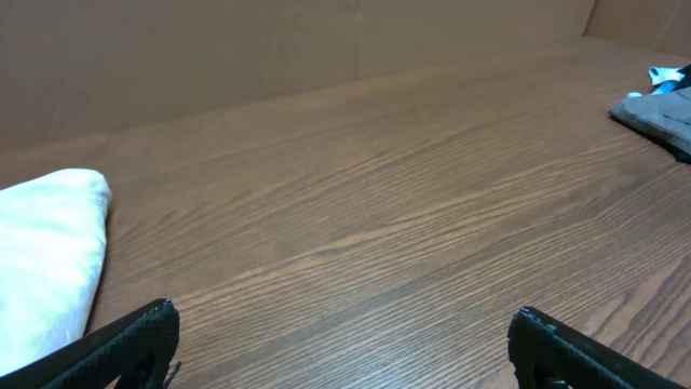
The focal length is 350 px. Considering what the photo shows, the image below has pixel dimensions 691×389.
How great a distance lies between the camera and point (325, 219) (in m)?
0.36

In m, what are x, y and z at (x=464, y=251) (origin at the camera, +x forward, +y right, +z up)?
(0.324, 0.109, -0.051)

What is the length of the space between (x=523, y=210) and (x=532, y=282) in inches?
3.84

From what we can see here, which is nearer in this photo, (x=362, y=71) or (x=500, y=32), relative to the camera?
(x=362, y=71)

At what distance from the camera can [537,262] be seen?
313 mm

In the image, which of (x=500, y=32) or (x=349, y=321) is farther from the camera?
(x=500, y=32)

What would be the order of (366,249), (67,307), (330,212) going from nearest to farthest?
(67,307)
(366,249)
(330,212)

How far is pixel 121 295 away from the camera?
0.956ft

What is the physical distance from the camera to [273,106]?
0.59 metres

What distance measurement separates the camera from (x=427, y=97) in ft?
1.98

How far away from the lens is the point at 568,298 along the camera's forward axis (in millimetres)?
282

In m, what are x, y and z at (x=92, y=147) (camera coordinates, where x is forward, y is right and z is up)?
(0.490, -0.359, 0.068)

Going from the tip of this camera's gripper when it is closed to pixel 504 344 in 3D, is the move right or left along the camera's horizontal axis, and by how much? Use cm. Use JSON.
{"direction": "right", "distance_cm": 11.6}

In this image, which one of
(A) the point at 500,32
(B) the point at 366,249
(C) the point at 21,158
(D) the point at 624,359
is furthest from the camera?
(A) the point at 500,32

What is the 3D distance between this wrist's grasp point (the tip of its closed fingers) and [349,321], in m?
0.19

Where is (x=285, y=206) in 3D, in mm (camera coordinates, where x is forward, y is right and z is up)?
(378, -66, -12)

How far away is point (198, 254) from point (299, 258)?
0.315 ft

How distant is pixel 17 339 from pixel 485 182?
42.6cm

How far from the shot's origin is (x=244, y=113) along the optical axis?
0.57m

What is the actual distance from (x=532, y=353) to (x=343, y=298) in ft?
0.69

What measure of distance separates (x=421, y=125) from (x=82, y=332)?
0.45 meters

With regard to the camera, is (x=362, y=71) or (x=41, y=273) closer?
(x=41, y=273)

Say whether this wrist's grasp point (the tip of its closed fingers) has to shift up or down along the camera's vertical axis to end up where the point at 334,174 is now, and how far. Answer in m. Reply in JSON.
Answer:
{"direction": "up", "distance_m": 0.059}

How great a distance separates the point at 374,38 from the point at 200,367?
0.59m

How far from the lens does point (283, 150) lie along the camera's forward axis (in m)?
0.47

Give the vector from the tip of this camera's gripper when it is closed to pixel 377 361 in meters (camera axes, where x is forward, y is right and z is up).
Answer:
(0.150, 0.022, -0.083)

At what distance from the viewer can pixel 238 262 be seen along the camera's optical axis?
318 mm
